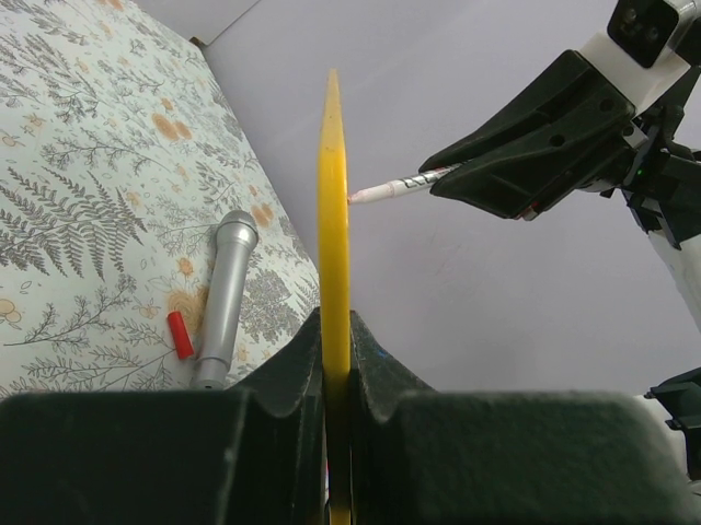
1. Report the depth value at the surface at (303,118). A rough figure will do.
79 cm
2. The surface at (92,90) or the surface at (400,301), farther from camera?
The surface at (400,301)
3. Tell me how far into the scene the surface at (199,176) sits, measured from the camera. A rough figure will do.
55 cm
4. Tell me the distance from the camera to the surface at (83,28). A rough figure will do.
48 cm
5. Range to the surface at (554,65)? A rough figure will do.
27 cm
